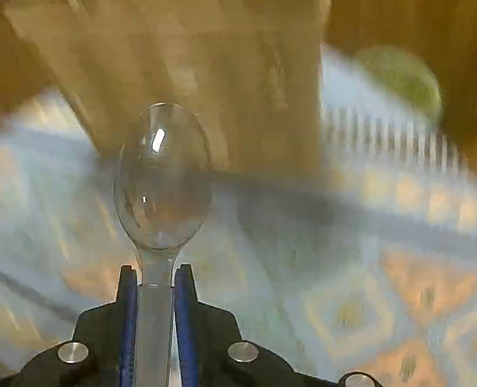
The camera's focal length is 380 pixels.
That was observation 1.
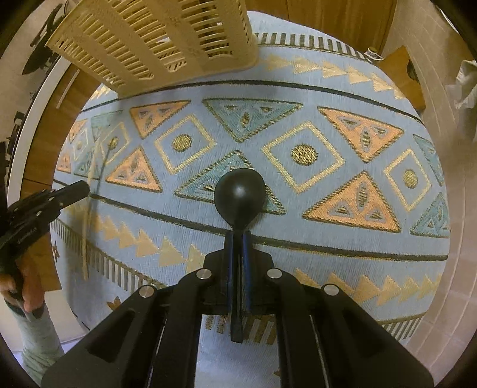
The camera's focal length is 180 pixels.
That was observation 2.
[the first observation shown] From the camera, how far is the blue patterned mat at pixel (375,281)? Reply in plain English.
That's 0.235 m.

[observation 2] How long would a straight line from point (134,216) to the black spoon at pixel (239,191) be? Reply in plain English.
About 0.106 m, straight-line.

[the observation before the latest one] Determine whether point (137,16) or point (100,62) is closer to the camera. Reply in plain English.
Point (137,16) is in front.

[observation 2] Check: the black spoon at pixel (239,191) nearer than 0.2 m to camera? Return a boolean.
true

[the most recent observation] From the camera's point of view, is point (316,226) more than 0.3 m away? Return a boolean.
false

